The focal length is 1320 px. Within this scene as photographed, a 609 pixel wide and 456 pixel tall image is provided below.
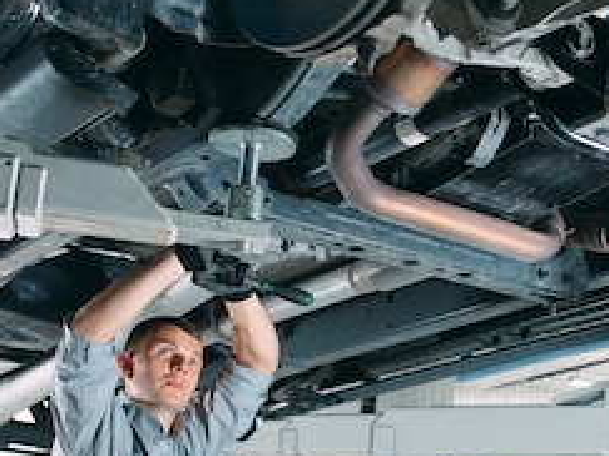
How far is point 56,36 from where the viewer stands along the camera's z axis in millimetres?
2104

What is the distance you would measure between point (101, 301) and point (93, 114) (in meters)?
0.60

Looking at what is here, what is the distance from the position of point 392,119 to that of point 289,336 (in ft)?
4.74

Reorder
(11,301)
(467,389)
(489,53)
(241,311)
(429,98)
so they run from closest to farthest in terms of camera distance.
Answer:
(489,53) → (429,98) → (241,311) → (11,301) → (467,389)

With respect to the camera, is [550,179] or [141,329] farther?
[141,329]

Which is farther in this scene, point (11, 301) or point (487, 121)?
point (11, 301)

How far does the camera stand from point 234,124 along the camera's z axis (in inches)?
86.2

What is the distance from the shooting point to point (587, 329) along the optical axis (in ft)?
10.5

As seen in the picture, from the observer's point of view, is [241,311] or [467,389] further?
[467,389]

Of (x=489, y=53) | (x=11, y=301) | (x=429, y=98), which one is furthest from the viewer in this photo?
(x=11, y=301)

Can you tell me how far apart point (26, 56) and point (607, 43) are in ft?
3.00

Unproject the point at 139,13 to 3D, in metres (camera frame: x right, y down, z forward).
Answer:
(-0.24, -0.32, 2.01)

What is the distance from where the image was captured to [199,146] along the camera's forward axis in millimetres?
2257

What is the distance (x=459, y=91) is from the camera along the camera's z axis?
7.64ft

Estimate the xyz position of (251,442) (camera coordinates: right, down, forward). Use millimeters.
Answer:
(-165, 677, 4173)

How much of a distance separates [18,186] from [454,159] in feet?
3.10

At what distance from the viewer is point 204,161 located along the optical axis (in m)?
2.32

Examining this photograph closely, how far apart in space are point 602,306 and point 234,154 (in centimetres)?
120

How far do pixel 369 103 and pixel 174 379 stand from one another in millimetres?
1039

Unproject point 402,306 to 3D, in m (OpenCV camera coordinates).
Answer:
(0.25, 0.20, 3.40)

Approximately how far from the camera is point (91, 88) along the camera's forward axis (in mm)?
2160

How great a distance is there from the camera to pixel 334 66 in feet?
6.25

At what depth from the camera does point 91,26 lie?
1.98 metres
